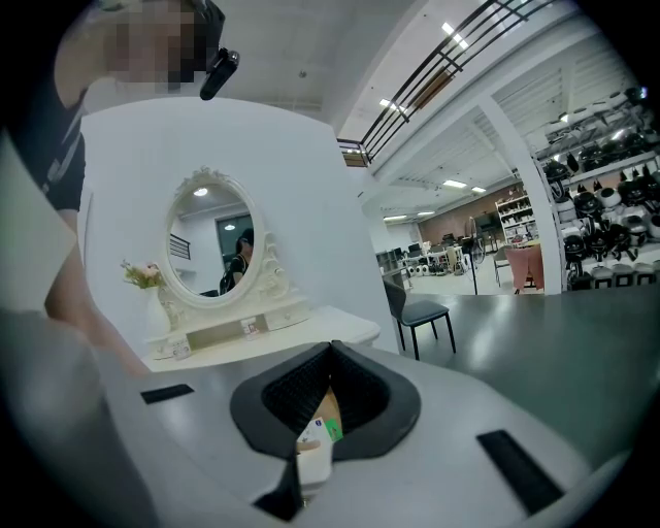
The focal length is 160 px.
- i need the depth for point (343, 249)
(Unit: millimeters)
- 857 millimeters
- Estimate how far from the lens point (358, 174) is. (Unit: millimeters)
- 2940 millimeters
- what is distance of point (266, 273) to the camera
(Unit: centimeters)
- 67.2 centimeters
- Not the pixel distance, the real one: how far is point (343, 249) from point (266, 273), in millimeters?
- 426 millimeters
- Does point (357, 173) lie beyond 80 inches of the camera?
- yep
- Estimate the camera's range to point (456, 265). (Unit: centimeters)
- 372.5 centimeters
